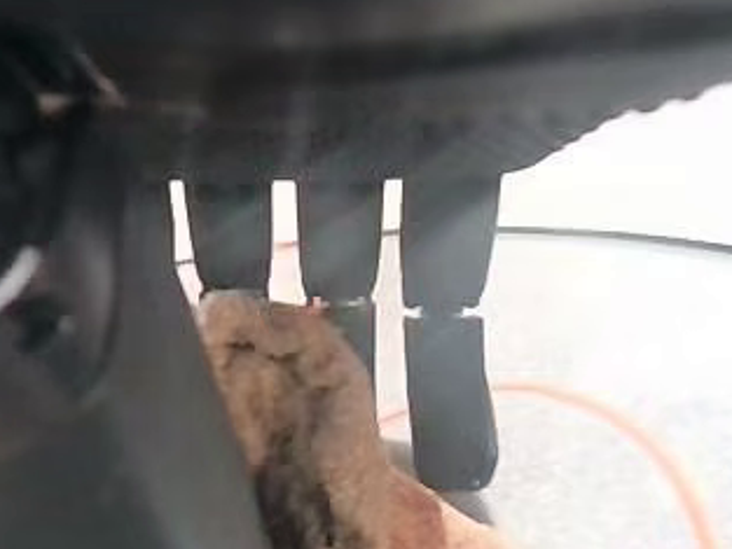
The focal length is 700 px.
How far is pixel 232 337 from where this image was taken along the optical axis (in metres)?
0.106

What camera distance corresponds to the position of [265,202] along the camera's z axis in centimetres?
12.1

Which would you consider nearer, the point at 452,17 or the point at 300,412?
the point at 452,17

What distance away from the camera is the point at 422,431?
0.131 meters

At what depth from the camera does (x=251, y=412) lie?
0.102 meters

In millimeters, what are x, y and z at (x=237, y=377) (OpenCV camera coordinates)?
(-19, 15, 104)

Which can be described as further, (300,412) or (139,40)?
(300,412)

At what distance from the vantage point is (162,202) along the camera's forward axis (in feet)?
0.227

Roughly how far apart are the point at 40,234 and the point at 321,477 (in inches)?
2.44

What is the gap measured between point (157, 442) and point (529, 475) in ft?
0.442

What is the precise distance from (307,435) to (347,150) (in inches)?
1.90

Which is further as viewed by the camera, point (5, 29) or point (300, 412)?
point (300, 412)

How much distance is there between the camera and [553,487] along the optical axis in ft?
0.561

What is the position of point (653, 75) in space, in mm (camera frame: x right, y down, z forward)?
(22, -15, 62)

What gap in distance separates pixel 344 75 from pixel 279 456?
62mm

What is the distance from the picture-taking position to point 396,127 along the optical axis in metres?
0.066

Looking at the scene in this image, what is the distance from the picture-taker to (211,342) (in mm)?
105

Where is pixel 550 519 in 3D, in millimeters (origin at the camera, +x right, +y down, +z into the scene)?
(42, 57, 163)

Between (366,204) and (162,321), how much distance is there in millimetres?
55

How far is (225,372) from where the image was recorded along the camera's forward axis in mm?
103
